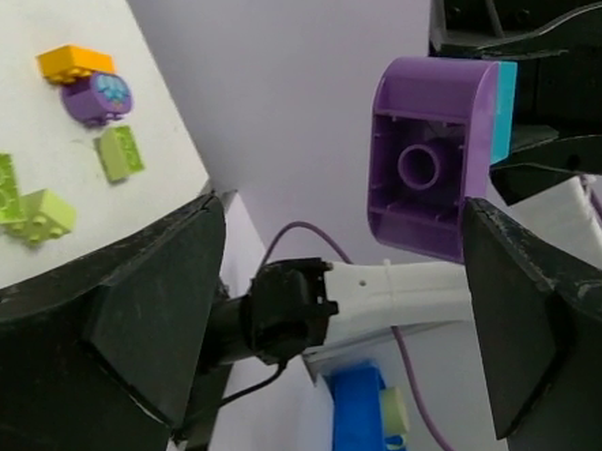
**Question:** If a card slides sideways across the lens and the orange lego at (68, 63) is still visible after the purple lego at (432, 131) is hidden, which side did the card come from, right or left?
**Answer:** right

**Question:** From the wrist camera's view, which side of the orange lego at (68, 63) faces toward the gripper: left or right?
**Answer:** right

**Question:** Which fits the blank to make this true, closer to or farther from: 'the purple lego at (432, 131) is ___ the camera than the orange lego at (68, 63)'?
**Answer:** closer to

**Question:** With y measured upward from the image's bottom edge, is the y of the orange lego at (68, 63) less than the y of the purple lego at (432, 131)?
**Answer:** no

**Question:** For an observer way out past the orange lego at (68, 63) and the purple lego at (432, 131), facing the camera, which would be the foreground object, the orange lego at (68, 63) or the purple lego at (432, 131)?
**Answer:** the orange lego

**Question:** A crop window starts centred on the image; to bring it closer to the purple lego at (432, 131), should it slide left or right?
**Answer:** right

